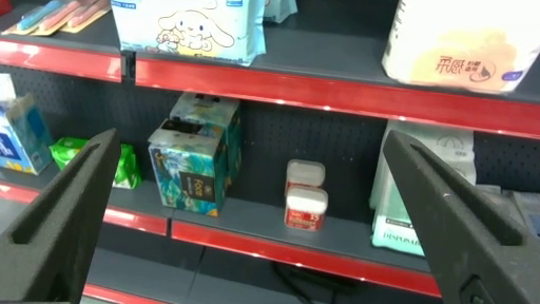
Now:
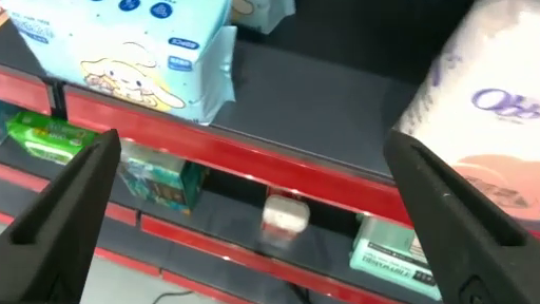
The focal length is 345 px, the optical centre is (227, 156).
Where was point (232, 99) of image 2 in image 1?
[264, 52]
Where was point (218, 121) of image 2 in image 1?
[255, 64]
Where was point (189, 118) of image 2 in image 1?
[235, 59]
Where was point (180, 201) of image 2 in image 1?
[210, 196]
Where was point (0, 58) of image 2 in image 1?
[85, 42]
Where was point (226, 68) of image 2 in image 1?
[260, 21]
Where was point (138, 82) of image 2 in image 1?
[201, 27]
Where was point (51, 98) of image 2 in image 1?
[123, 67]
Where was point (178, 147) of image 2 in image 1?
[226, 87]
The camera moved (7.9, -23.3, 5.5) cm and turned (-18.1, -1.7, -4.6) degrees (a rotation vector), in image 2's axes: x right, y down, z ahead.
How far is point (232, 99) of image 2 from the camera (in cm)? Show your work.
In image 1: (264, 52)
Lens distortion: small
Corrected for the turn = (264, 52) rotated by (18.1, 1.7, 4.6) degrees = (296, -81)
Parallax in y = -81 - 99 = -180 px
Pixels from centre = -81 - 156 = -237 px
Depth = (focal length × move down - pixels from centre × move ahead) / parallax = (345 × (-23.3) - (-237) × 5.5) / (-180) = (-8038.5 - (-1303.5)) / (-180) = -6735 / (-180) = 37.4 cm
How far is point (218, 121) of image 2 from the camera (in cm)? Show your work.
In image 1: (255, 64)
Lens distortion: small
Corrected for the turn = (255, 64) rotated by (18.1, 1.7, 4.6) degrees = (284, -65)
Parallax in y = -65 - 121 = -186 px
Pixels from centre = -65 - 156 = -221 px
Depth = (focal length × move down - pixels from centre × move ahead) / parallax = (345 × (-23.3) - (-221) × 5.5) / (-186) = (-8038.5 - (-1215.5)) / (-186) = -6823 / (-186) = 36.7 cm
